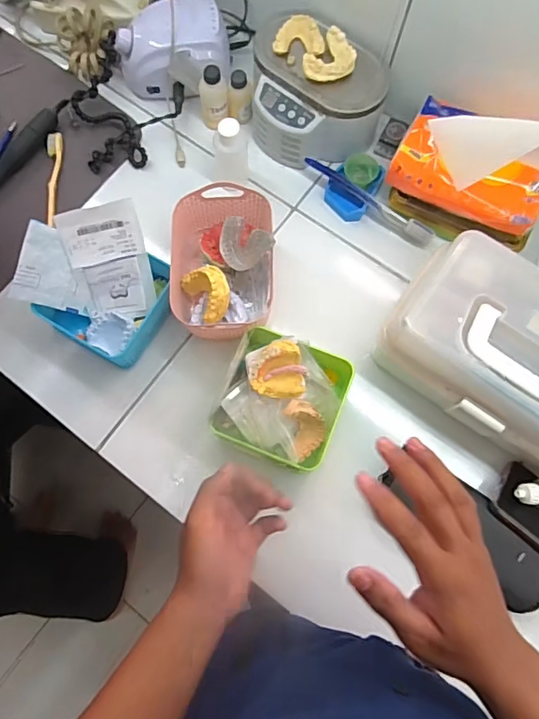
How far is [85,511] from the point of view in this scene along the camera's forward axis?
1562 mm

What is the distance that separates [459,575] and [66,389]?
1.551 ft

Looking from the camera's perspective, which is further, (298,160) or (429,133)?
(298,160)

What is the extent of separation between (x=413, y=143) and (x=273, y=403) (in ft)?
1.102

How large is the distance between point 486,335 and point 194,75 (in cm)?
49.1

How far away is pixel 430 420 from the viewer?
60.3cm

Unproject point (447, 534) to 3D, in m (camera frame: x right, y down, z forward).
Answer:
(0.120, 0.119, 0.349)

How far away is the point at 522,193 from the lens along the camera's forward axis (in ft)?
1.828

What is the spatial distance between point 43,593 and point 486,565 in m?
0.949

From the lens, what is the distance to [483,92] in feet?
2.190

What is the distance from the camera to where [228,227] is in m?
0.583

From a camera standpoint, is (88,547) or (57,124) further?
(88,547)

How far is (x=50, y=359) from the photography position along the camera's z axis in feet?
2.002

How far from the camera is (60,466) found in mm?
1495

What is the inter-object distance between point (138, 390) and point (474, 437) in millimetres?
400

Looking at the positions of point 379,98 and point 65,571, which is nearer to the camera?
point 379,98

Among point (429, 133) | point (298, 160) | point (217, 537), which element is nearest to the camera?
point (217, 537)

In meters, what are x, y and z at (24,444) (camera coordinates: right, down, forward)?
(-0.637, 0.222, 1.260)

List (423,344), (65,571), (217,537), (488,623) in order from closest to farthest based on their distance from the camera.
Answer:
(488,623) < (217,537) < (423,344) < (65,571)

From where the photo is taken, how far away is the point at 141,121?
683 millimetres

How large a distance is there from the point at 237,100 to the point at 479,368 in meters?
0.457

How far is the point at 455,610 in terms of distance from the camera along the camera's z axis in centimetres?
33.6

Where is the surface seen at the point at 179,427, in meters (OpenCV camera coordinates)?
(-0.112, 0.083, 0.608)
